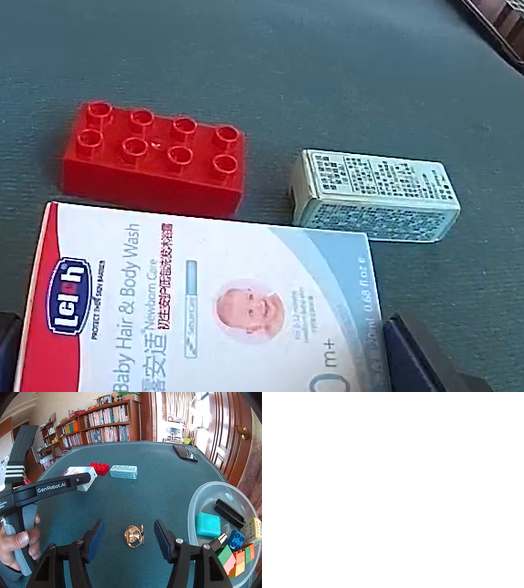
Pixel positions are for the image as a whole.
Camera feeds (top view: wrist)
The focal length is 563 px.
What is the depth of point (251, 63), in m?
0.29
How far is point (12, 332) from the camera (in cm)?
10.2
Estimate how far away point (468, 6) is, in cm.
40.1
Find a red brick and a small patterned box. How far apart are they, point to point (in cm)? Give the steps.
Red brick: at (156, 159), depth ≈ 19.5 cm
Small patterned box: at (375, 195), depth ≈ 19.6 cm
Difference in the image plane ≈ 8.0 cm
Depth difference = 19.6 - 19.5 = 0.1 cm
Total distance = √(difference in the image plane² + depth difference²) = √(8.0² + 0.1²) = 8.0 cm
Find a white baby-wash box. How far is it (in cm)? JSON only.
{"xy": [202, 323], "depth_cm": 10.7}
